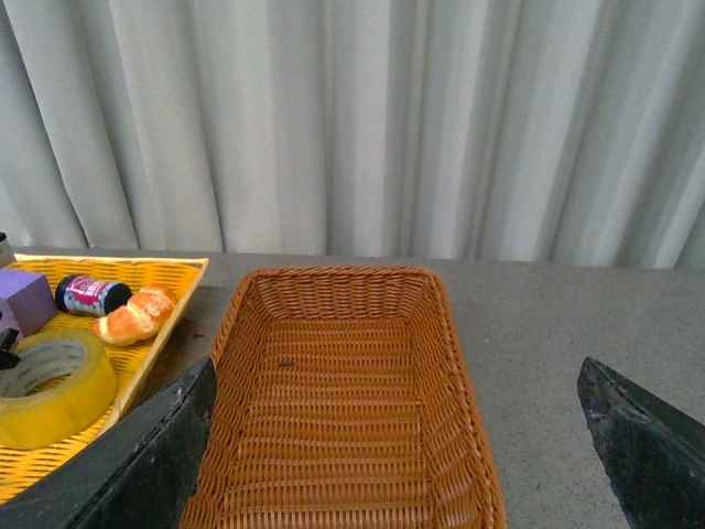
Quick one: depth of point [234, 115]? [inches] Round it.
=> Approximately 25 inches
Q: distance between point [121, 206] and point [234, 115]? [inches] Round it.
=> Approximately 10 inches
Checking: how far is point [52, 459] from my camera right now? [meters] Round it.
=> Approximately 0.39 meters
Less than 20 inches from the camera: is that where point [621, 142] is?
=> No
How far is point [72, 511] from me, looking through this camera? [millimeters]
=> Approximately 58 millimeters
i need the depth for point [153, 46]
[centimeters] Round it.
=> Approximately 56 centimeters
